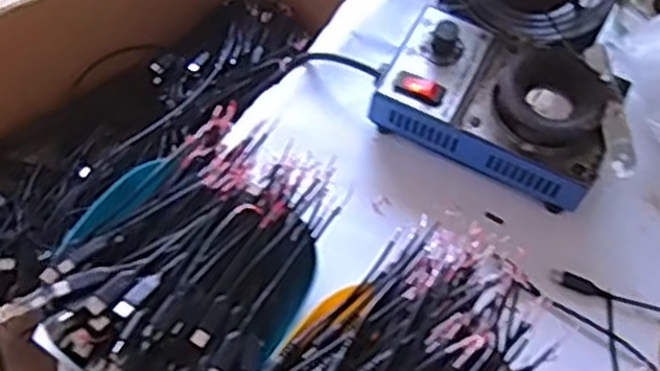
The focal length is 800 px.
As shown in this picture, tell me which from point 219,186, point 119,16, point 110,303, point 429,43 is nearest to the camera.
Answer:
point 110,303

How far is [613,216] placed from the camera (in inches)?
20.90

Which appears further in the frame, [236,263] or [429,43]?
[429,43]

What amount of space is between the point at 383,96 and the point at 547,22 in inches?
5.57

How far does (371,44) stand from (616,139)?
0.608 feet

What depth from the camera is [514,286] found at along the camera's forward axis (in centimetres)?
45.2

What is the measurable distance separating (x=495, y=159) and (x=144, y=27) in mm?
476

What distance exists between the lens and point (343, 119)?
55.0 centimetres

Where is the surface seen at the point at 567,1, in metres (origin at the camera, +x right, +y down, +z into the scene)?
(0.167, -0.129, 0.559)

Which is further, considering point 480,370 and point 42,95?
point 42,95

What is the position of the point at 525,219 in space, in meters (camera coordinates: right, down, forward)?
(0.128, 0.022, 0.525)

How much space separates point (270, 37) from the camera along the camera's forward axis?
0.827 meters

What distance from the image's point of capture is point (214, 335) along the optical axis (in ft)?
1.417

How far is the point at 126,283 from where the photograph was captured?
42.6cm

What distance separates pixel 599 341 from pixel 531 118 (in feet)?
0.466

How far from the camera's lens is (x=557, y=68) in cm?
51.0

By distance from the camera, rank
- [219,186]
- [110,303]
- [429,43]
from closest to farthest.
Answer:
[110,303], [219,186], [429,43]

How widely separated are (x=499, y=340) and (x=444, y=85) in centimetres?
17.3

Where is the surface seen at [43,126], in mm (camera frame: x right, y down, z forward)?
(-297, -61, 831)

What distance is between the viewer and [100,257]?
44.5 centimetres

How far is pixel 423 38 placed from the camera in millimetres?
545

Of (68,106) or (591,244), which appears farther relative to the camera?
(68,106)

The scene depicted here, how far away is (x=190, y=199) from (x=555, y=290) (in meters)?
0.231
